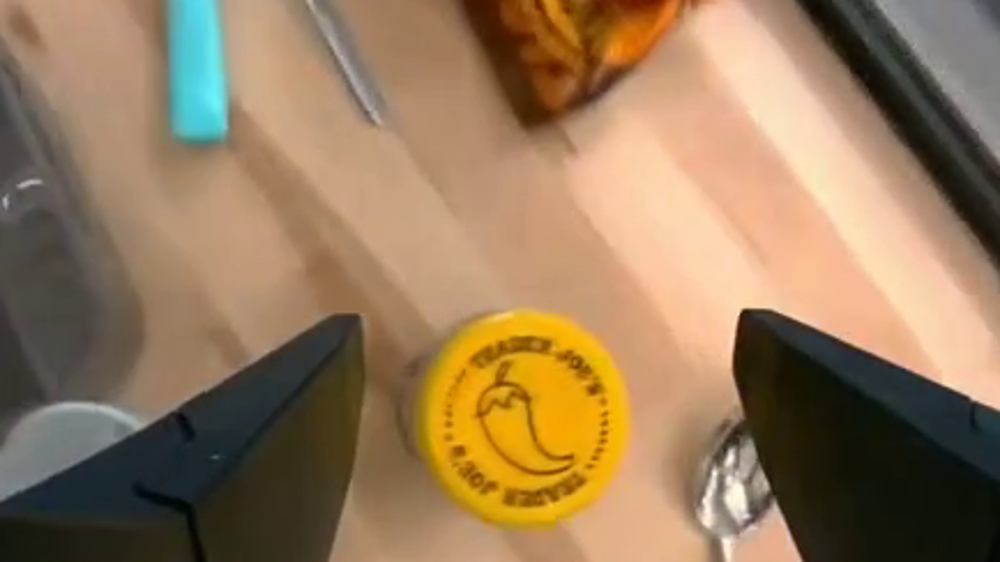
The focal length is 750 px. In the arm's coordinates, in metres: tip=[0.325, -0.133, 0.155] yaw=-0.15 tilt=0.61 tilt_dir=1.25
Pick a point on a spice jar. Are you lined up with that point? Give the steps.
Spice jar: pixel (519, 413)
Going straight down, the gripper lands at: (511, 371)
Gap right in the image ~ 0.001 m
Gap up in the image ~ -0.009 m
Image right, in the arm's axes = (cos(yaw), sin(yaw)) = (cos(-0.15), sin(-0.15)) = (0.989, -0.149)
Image up, in the arm's axes = (-sin(yaw), cos(yaw)) = (0.149, 0.989)
Move = gap right * image right + gap up * image up = 0.001 * (0.989, -0.149) + (-0.009) * (0.149, 0.989) = (0.000, -0.009) m
New position = tip + move = (0.325, -0.133) + (0.000, -0.009) = (0.325, -0.142) m
Distance to move = sqrt(0.000**2 + (-0.009)**2) = 0.009 m
Lined up (within 0.02 m)? 0.009 < 0.02, so yes
